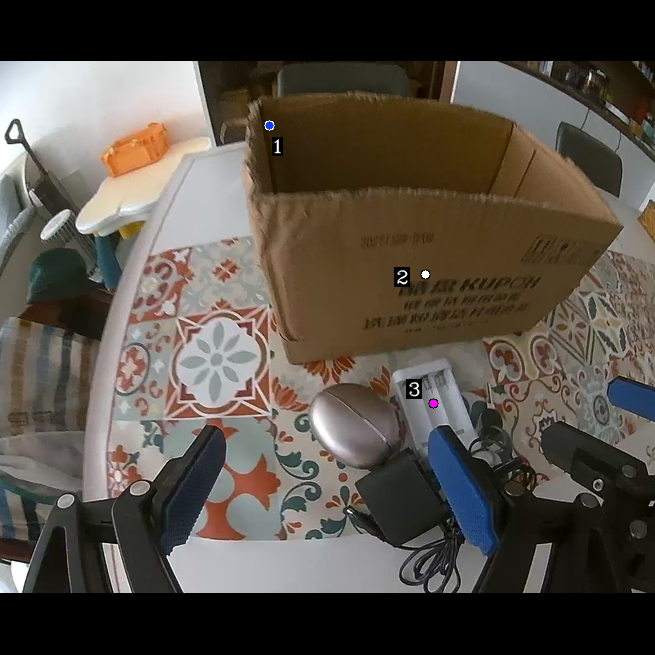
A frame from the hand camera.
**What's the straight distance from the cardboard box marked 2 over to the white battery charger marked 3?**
About 10.4 centimeters

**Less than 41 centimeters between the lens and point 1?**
Yes

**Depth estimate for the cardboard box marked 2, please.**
About 14.0 centimeters

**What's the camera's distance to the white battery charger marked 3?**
About 19.9 centimeters

